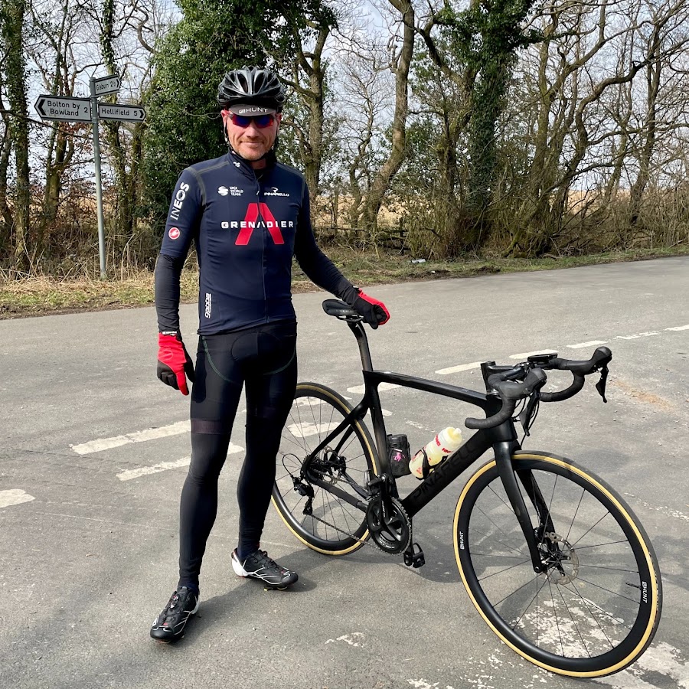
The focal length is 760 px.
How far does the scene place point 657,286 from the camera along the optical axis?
1281 centimetres

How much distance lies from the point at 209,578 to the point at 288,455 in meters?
0.76

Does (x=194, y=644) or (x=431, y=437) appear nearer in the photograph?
(x=194, y=644)

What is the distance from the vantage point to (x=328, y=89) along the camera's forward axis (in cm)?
1992

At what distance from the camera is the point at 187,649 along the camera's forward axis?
288 cm

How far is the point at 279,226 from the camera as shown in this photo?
120 inches

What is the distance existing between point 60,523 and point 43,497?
0.37 metres

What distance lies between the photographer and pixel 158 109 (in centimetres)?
1430

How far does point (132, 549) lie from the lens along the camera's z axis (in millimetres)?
3660

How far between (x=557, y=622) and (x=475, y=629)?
1.12 feet

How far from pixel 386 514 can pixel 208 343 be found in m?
1.05

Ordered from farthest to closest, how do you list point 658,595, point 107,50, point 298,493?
point 107,50
point 298,493
point 658,595

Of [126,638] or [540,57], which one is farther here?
[540,57]

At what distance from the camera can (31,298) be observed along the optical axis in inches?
423

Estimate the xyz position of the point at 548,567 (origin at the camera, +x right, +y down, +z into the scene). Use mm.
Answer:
(763, 834, 2826)

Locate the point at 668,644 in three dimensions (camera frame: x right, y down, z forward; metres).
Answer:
(1.25, 1.16, 2.91)

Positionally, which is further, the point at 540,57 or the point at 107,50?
the point at 540,57

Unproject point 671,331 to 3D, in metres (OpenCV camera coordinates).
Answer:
(3.84, -0.15, 8.86)

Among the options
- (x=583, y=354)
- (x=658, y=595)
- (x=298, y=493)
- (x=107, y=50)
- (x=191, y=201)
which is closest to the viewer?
(x=658, y=595)

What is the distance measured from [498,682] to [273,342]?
1.53 metres

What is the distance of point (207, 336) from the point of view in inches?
119

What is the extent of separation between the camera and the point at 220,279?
301 centimetres

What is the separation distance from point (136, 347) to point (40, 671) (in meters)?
5.50
